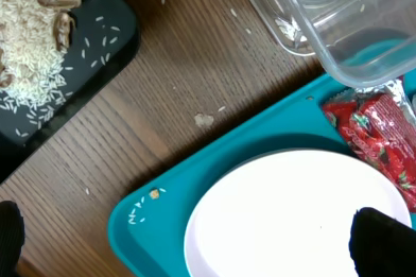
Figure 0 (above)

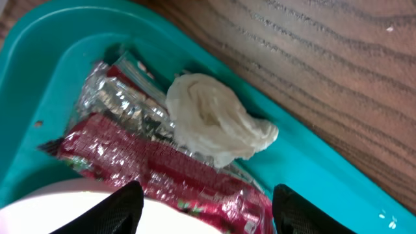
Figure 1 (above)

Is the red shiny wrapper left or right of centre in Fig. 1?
left
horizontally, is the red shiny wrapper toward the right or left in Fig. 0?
right
